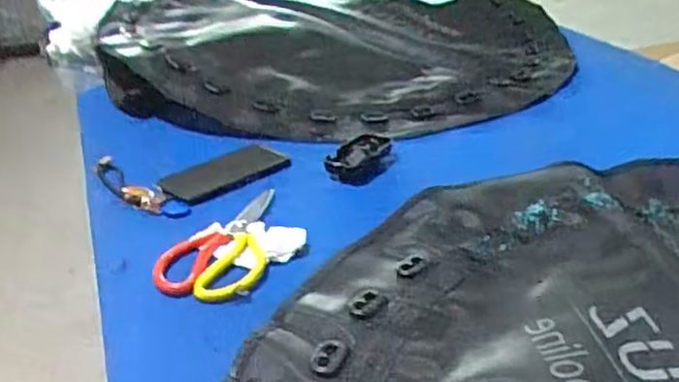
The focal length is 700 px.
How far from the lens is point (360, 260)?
2.367 feet

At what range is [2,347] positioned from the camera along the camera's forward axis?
2061 mm

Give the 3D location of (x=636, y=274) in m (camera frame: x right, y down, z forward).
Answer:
(0.273, 0.077, 0.640)

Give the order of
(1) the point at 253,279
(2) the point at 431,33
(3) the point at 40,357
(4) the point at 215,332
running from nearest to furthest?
1. (4) the point at 215,332
2. (1) the point at 253,279
3. (2) the point at 431,33
4. (3) the point at 40,357

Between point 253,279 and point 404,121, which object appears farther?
point 404,121

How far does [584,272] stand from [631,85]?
26.96 inches

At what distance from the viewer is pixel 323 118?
1.087 metres

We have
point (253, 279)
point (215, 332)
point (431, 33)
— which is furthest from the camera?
point (431, 33)

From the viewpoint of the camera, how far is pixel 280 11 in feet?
4.472

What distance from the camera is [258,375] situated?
56.9cm

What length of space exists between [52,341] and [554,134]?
157.1 cm

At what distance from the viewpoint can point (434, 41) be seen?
1382 mm

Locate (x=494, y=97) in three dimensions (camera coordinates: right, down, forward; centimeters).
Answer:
(26.0, -15.7, 117.3)

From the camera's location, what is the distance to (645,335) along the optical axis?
1.840ft

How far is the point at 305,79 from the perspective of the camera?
111.3cm

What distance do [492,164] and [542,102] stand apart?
0.155 m

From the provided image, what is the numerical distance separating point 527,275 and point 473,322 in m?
0.085

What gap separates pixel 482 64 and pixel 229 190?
0.590m

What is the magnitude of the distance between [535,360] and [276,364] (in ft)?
0.686

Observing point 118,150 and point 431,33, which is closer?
point 118,150

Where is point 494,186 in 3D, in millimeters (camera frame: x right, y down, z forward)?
(177, -5, 799)

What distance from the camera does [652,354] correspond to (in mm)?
542

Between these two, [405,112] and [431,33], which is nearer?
[405,112]
